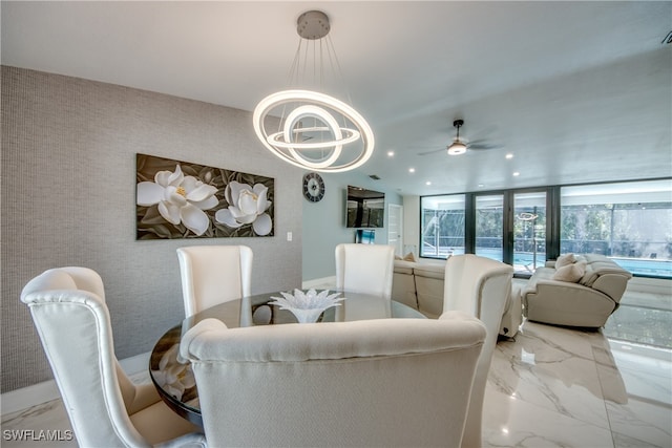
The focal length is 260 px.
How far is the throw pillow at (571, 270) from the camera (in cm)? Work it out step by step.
Edge pixels: (554, 272), (585, 272)
Actual span ≈ 37.2 cm
Apparent span = 585 - 554 = 31 px
Depth = focal length × actual span / apparent span = 260 × 37.2 / 31 = 312.0 cm
